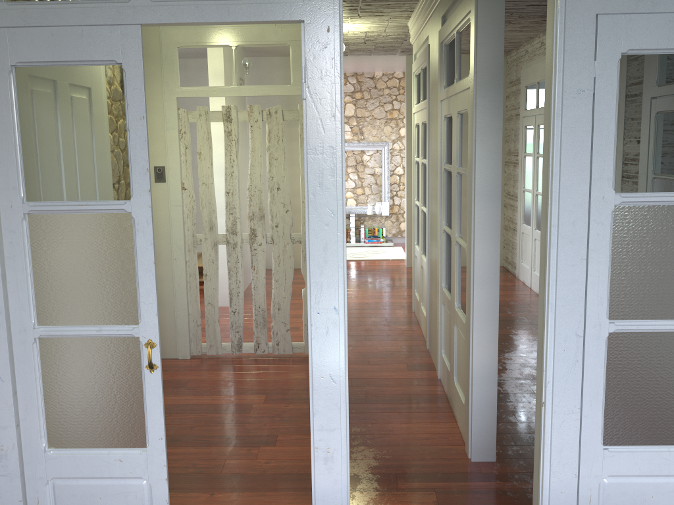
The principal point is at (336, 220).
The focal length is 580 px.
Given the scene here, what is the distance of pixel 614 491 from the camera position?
2.04m

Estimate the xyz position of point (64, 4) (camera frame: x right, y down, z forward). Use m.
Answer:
(-0.86, -0.69, 1.85)

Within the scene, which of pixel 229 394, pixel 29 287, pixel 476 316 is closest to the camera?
pixel 29 287

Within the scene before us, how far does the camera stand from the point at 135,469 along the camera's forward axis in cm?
206

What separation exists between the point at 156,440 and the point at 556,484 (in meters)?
1.40

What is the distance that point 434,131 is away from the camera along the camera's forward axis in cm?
456

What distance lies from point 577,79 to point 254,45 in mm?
3240

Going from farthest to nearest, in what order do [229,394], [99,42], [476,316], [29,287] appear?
[229,394] > [476,316] > [29,287] > [99,42]

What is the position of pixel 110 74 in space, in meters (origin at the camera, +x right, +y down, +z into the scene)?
(-0.74, -0.47, 1.89)

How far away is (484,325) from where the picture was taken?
3184 mm

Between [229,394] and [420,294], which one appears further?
[420,294]

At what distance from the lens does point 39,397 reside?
2037 mm

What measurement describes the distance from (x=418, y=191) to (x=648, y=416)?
4065 millimetres

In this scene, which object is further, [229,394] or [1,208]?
[229,394]

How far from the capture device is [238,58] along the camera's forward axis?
7.03m

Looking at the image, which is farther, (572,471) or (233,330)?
(233,330)

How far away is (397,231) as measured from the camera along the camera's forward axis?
1043 cm

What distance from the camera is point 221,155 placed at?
6312mm

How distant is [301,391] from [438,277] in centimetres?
132

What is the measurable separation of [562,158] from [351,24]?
4432mm

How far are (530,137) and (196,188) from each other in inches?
180

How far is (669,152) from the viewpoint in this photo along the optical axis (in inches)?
74.3

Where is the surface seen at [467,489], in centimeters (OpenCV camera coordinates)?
(68, 140, 303)
